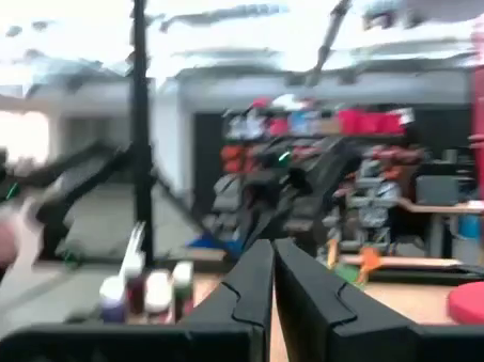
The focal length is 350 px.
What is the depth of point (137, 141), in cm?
73.8
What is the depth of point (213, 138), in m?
3.905
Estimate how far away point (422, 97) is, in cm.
421.1
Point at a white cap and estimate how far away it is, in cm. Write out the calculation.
Position in the image: (111, 292)
Endpoints: (112, 277), (112, 304)
Size in the image = 304 - 277 = 27 px
True size ≈ 3.6 cm
Distance = focal length · true size / size in the image = 350 · 3.6 / 27 = 46.7 cm
